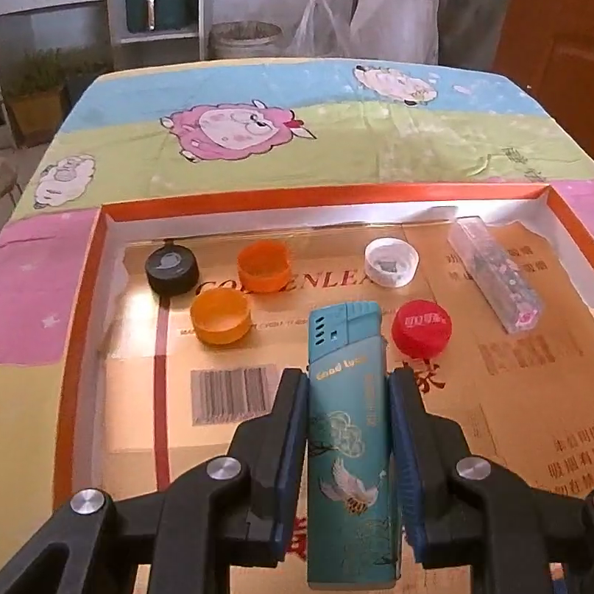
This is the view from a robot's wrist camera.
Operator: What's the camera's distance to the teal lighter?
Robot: roughly 3.8 inches
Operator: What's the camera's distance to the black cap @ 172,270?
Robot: roughly 9.1 inches
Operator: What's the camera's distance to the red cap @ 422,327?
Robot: roughly 8.6 inches
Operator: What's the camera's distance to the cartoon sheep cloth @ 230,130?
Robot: roughly 14.4 inches
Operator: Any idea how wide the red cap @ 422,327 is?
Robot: roughly 1.2 inches
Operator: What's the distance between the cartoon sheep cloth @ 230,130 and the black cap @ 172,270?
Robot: roughly 7.1 inches
